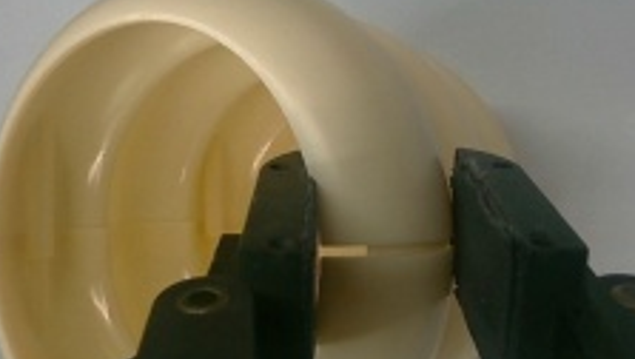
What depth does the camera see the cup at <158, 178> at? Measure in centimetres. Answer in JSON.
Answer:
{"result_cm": 19.6}
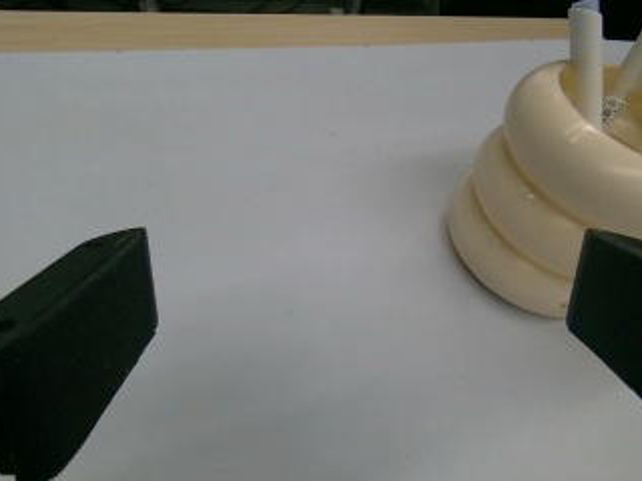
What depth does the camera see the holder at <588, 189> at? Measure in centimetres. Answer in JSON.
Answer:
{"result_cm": 16.7}
